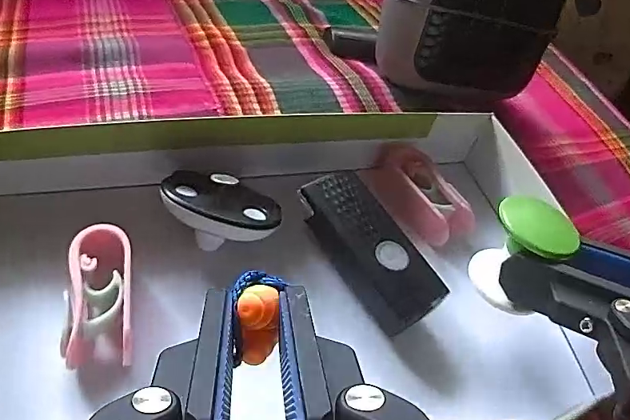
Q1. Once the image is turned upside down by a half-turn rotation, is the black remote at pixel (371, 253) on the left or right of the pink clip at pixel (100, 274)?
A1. left

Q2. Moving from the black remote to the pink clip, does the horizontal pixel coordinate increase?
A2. no

